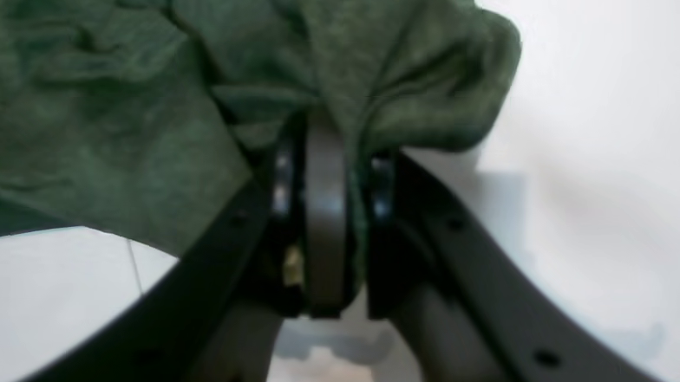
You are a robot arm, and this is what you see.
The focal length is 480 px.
Q: how far away is the surface at x=523, y=64 from the surface at x=88, y=247
In centimeters, please. Answer in a sentence.
A: The direct distance between the surface at x=88, y=247 and the surface at x=523, y=64 works out to 19.6 cm.
Q: Give me the depth of the surface at x=615, y=202. In centimeters, please. Answer in a sentence.
A: In this image, the depth of the surface at x=615, y=202 is roughly 18.0 cm.
Q: Report the depth value at the surface at x=591, y=204. In centimeters, please. Answer in a sentence.
A: The photo places the surface at x=591, y=204 at a depth of 18.2 cm.
Q: Would you say the surface at x=523, y=64 or the surface at x=370, y=234 is farther from the camera? Answer in a sentence.
A: Of the surface at x=523, y=64 and the surface at x=370, y=234, the one sitting further away is the surface at x=523, y=64.
Q: i need the depth for the surface at x=479, y=150
In centimeters, please. Answer in a sentence.
A: The camera is separated from the surface at x=479, y=150 by 18.1 cm.
Q: How far away from the viewer does the surface at x=88, y=247 sit? In centimeters, please. Answer in a sentence.
A: In this image, the depth of the surface at x=88, y=247 is roughly 21.3 cm.
